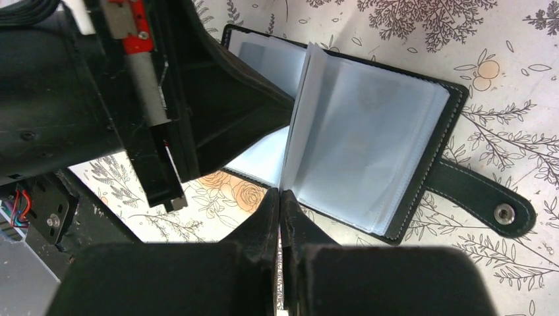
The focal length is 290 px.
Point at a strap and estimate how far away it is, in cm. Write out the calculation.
Location: (496, 204)
Edges: (472, 214), (491, 181)
Apparent span = sqrt((491 - 472)^2 + (214 - 181)^2) = 38 px
Actual span ≈ 2.1 cm
Distance = focal length * actual span / apparent span = 290 * 2.1 / 38 = 16.0 cm
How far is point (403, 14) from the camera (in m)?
0.164
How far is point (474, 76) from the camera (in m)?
0.156
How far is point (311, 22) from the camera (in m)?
0.184
